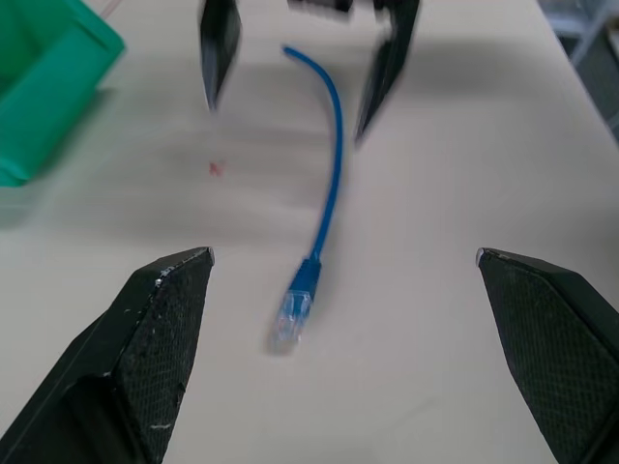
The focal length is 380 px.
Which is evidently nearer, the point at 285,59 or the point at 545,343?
the point at 545,343

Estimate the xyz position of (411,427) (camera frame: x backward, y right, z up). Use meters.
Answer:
(-0.132, 0.036, -0.068)

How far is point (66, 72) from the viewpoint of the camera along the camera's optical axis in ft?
0.676

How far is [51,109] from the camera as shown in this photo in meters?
0.196

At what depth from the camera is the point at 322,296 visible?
0.168m

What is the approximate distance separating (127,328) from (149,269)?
0.016 m

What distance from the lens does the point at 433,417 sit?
131 mm

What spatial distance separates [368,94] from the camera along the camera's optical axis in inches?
6.85

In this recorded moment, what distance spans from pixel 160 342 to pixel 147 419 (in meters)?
0.013

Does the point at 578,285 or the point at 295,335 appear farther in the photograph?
the point at 295,335

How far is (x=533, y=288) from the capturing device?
7.7 cm

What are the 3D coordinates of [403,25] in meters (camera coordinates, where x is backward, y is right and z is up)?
(-0.165, 0.041, 0.091)

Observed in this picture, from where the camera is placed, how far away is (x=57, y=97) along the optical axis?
0.200 m

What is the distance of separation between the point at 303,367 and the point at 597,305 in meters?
0.106

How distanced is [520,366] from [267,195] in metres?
0.148

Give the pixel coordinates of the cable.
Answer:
(337, 174)

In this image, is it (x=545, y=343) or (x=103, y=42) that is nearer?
(x=545, y=343)

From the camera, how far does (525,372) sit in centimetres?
7.9
